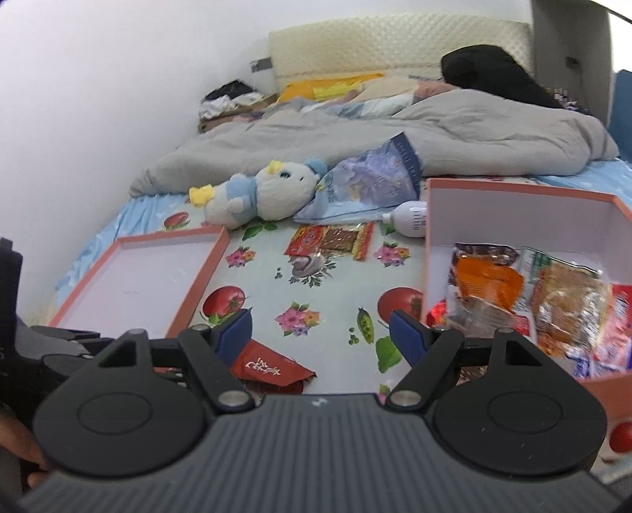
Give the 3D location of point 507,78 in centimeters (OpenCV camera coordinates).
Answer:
(72.4, -64.5, 83.1)

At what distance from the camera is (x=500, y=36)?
126.0 centimetres

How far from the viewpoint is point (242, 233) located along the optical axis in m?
0.561

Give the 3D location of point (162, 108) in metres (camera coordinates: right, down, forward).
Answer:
(-0.926, -0.794, 1.404)

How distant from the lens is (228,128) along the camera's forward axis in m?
1.041

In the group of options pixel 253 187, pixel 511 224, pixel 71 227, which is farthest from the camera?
pixel 71 227

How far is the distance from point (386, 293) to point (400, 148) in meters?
0.264

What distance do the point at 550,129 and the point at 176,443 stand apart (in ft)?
2.972

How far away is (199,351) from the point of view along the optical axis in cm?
7.4

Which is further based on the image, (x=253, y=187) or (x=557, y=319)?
(x=253, y=187)

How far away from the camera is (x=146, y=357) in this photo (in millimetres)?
63

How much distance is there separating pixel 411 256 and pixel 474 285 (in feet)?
0.515

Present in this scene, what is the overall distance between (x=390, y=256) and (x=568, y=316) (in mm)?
279

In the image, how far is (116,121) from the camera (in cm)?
108.6

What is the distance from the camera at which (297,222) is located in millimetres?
559

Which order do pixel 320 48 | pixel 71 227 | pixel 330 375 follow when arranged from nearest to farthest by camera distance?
1. pixel 330 375
2. pixel 71 227
3. pixel 320 48

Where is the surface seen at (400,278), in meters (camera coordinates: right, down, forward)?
(0.112, 0.049, 0.403)

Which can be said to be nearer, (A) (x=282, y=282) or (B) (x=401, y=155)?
(A) (x=282, y=282)

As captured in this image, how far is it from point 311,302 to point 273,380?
0.138 m

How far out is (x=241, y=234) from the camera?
561 mm

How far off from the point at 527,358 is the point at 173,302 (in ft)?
1.544

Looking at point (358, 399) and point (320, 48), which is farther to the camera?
point (320, 48)

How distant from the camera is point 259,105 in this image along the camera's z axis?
1.742 m
